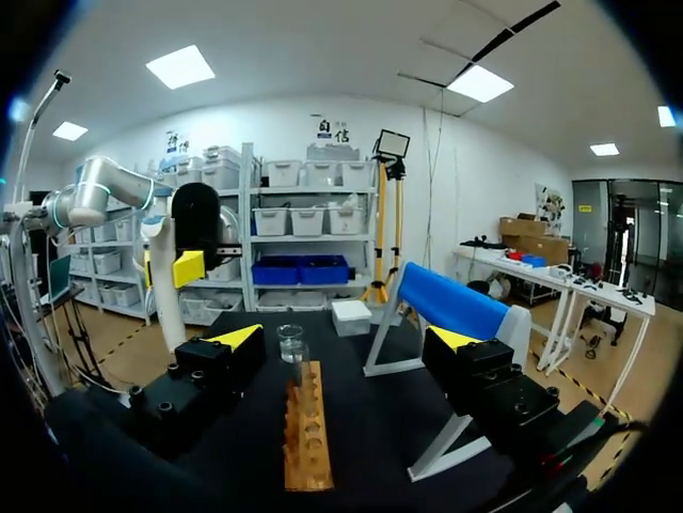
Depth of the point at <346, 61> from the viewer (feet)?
approx. 5.2 ft
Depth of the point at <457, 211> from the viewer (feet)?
approx. 8.9 ft
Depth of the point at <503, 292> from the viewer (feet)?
approx. 7.9 ft
